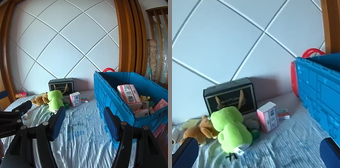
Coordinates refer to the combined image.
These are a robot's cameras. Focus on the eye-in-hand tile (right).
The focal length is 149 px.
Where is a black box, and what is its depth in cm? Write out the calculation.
Position in the image: (229, 96)
Endpoints: (206, 106), (254, 93)
Apparent size = √((254 − 206)² + (106 − 93)²) = 50 px
Physical size ≈ 27.8 cm
Distance = focal length × physical size / apparent size = 149 × 27.8 / 50 = 82.8 cm
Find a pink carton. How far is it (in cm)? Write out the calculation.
Position in the image: (268, 119)
Endpoints: (264, 104), (273, 129)
Apparent size = √((273 − 264)² + (129 − 104)²) = 27 px
Physical size ≈ 12.8 cm
Distance = focal length × physical size / apparent size = 149 × 12.8 / 27 = 70.6 cm
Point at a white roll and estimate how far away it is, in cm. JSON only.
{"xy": [173, 136], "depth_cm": 68.9}
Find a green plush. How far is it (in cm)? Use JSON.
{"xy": [230, 128], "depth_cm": 58.2}
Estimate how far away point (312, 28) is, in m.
0.937
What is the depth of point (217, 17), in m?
0.735
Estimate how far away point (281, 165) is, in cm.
50.6
